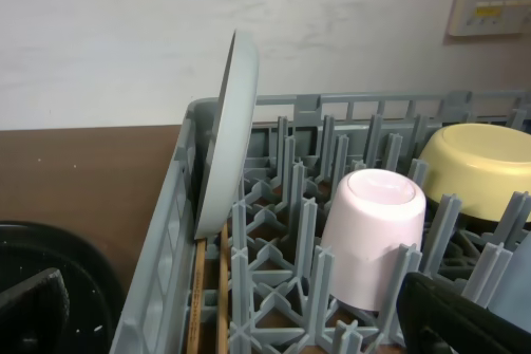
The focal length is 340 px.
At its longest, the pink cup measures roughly 10.0 centimeters.
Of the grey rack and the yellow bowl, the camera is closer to the yellow bowl.
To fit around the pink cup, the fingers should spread 4.9 centimeters.
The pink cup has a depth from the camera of 21.6 centimeters.
